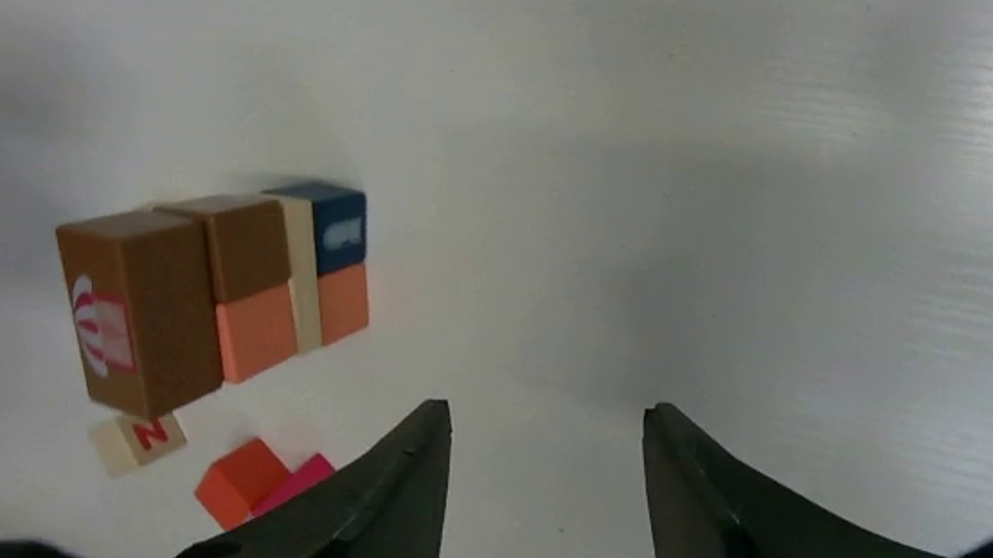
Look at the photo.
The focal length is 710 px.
Which half of the photo would you search to find the dark brown block at <137, 272>, left or right?
=> left
Would the dark brown block at <137, 272> need a longer hook than the pale wood block at <128, 443> to pull it in to the camera?
=> no
In a depth map coloured red for near and blue for far, would the pale wood block at <128, 443> be bluer than the dark brown block at <137, 272>?
=> yes
